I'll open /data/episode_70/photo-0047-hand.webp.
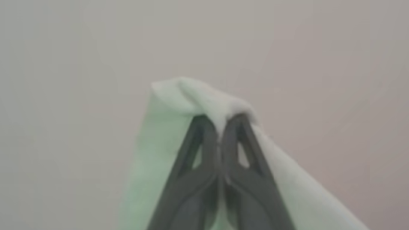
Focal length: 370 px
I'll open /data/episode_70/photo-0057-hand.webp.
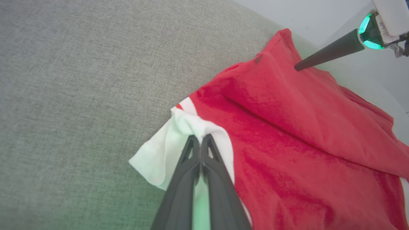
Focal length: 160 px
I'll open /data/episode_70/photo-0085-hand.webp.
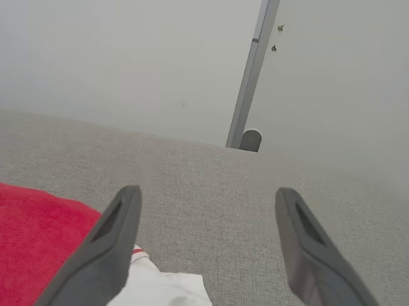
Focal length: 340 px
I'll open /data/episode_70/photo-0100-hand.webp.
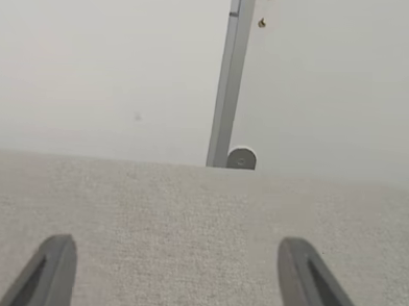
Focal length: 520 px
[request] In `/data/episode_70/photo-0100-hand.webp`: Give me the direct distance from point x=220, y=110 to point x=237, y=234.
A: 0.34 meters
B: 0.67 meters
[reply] A
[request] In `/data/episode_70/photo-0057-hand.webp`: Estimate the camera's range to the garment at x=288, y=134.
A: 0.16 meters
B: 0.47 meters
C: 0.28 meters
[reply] A
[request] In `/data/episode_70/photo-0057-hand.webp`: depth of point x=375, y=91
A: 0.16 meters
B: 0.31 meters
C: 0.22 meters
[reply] B
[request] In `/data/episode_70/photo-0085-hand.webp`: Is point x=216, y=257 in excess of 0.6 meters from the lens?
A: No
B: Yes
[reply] A
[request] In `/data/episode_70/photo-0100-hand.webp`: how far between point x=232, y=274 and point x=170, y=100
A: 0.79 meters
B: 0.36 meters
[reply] B
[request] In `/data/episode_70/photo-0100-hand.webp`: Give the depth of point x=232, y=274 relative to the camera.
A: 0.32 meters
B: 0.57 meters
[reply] A
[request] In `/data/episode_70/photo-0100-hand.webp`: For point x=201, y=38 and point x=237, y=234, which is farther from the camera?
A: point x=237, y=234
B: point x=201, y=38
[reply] B
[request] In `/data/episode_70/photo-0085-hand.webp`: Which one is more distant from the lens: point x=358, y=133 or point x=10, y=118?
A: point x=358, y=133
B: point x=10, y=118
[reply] A
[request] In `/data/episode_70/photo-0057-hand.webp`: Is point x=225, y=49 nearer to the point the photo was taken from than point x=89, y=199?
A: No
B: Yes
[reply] A
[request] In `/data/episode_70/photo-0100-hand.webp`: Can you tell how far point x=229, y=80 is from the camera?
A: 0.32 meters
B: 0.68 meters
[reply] B
